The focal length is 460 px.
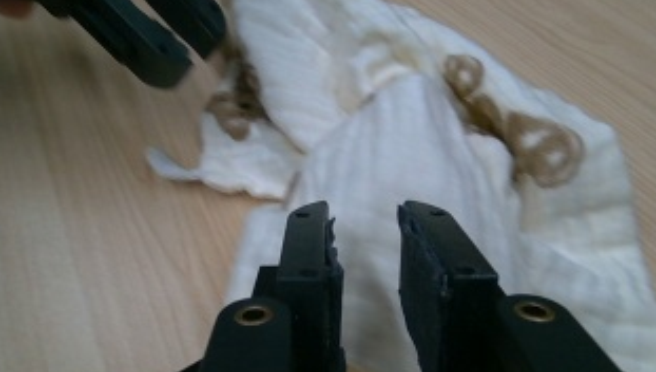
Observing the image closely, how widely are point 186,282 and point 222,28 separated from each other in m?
0.104

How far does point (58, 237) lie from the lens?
19.0cm

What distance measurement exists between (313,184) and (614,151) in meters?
0.112

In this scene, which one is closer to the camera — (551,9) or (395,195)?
(395,195)

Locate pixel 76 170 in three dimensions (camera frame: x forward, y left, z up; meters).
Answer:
(0.211, 0.116, 0.007)

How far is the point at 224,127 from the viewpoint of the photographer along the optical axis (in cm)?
20.6

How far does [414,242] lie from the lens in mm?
90

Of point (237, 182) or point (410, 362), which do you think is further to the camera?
point (237, 182)

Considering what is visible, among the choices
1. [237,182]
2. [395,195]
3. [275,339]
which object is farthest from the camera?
[237,182]

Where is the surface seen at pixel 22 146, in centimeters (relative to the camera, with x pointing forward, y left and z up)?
(22.2, 14.9, 1.9)

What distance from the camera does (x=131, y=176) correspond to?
206 mm

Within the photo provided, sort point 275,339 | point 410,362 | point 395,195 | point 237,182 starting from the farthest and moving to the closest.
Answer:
point 237,182
point 395,195
point 410,362
point 275,339

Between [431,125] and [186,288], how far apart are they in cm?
10.9

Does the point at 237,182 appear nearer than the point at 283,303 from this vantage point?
No

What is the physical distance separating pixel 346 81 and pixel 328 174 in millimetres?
51

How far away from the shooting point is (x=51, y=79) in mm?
250

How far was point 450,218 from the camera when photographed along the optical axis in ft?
0.308

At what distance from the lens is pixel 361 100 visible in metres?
0.185

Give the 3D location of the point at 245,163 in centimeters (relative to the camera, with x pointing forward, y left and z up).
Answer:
(19.9, 3.6, 0.9)

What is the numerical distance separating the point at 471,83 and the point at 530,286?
0.080 metres

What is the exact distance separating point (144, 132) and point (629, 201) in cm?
21.1

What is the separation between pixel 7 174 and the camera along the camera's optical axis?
0.696ft

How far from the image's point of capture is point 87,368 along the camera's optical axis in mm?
157
